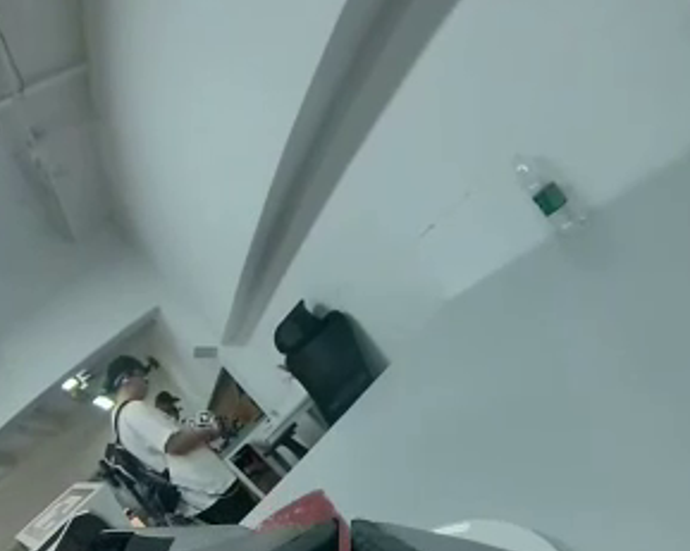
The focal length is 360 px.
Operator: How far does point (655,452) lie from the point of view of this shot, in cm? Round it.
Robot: Roughly 16 cm from the viewpoint.
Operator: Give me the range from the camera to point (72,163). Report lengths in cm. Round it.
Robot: Close to 222 cm.
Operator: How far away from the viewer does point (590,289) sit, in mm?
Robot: Estimated at 440 mm.
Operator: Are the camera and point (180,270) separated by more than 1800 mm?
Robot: Yes
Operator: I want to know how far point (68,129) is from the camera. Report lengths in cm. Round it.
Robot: The depth is 199 cm.
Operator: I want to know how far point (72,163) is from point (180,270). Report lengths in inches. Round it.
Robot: Just about 43 in.
